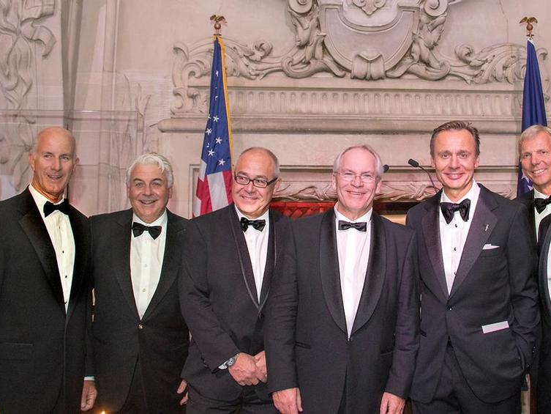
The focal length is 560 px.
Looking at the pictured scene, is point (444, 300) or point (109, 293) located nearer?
point (444, 300)

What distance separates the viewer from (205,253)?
8.82ft

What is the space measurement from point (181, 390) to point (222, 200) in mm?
2063

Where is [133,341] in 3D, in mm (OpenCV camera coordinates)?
(-700, 667, 2834)

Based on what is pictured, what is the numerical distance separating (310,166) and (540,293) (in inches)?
113

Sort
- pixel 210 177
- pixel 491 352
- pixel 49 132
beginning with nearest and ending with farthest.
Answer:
pixel 491 352 < pixel 49 132 < pixel 210 177

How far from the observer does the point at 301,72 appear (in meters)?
5.18

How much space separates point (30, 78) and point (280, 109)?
2107mm

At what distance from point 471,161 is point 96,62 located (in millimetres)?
3793

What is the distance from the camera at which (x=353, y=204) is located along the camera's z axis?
2.45 m

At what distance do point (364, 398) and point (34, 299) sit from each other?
1582 millimetres

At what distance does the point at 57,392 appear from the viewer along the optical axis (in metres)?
2.72

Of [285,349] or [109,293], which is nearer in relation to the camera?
[285,349]

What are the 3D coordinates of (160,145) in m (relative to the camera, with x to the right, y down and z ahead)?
(-1.04, -0.56, 5.18)

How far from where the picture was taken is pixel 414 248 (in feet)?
8.22

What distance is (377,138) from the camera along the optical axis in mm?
5182

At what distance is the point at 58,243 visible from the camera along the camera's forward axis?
9.37 feet

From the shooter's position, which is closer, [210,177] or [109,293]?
[109,293]

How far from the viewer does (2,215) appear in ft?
8.89

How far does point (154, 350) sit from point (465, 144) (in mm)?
1807

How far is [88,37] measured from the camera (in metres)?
5.16

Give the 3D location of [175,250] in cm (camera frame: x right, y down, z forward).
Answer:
(-52, 23, 299)

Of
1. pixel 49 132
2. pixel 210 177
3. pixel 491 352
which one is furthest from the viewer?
pixel 210 177
